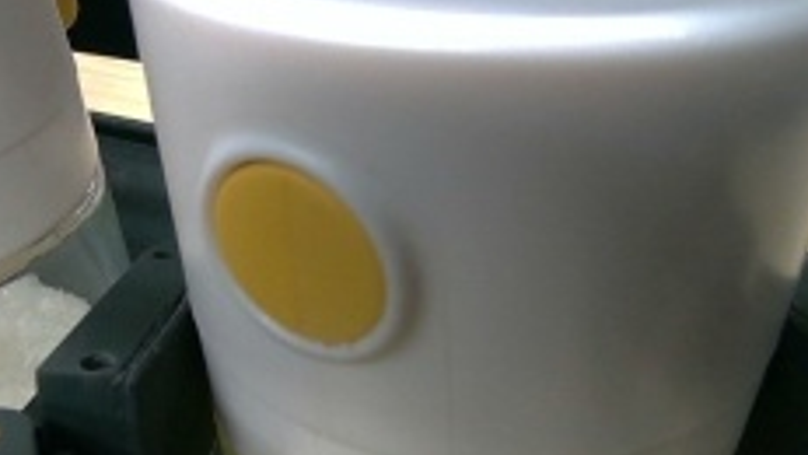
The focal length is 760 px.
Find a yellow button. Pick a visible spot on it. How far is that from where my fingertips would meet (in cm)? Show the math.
Where the fingertips would meet: pixel (450, 275), depth ≈ 11.2 cm
Yellow button: pixel (295, 243), depth ≈ 4.2 cm
Forward = object depth - fingertip depth = 4.2 - 11.2 = -7.0 cm
Right of the fingertips ≈ -1.4 cm
Down from the fingertips ≈ -0.6 cm
Distance = √(forward² + right² + down²) = √((-7.0)² + (-1.4)² + (-0.6)²) = 7.2 cm
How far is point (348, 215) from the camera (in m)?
0.040
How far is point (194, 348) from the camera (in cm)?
7.9
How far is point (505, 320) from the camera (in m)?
0.042
